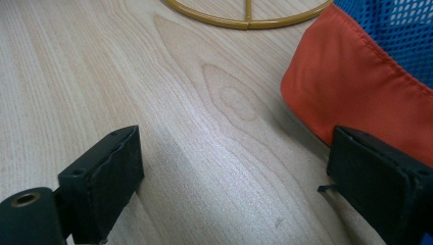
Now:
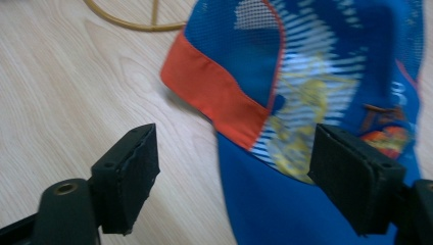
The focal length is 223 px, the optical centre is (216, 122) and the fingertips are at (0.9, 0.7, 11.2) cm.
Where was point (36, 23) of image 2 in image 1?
[93, 20]
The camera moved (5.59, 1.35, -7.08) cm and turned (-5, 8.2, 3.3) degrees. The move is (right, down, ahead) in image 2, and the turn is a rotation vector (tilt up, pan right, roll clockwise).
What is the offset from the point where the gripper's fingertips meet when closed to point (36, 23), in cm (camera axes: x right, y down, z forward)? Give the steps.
In image 1: (93, 20)
Lens distortion: small
With the camera's turn undone = (93, 20) rotated by (5, -8.2, -3.3) degrees = (33, -7)
Shift in y = -7 − 23 = -30 px
Pixels from centre = -7 − 122 = -129 px
Depth = (focal length × move down − pixels from centre × move ahead) / shift = (223 × 1.35 − (-129) × (-7.08)) / (-30) = (301.05 − 913.32) / (-30) = -612.27 / (-30) = 20.4 cm
Right of the camera = (x − centre x) × depth / focal length = (36 − 216) × 20.4 / 223 = -16.5 cm
Down from the camera = (y − centre y) × depth / focal length = (23 − 122) × 20.4 / 223 = -9.1 cm
Offset = (right, down, depth) − fingertips = (-16.5, -9.1, 20.4) − (0.9, 0.7, 11.2) = (-17.4, -9.8, 9.2) cm
Would the fingertips close on that exact spot? no
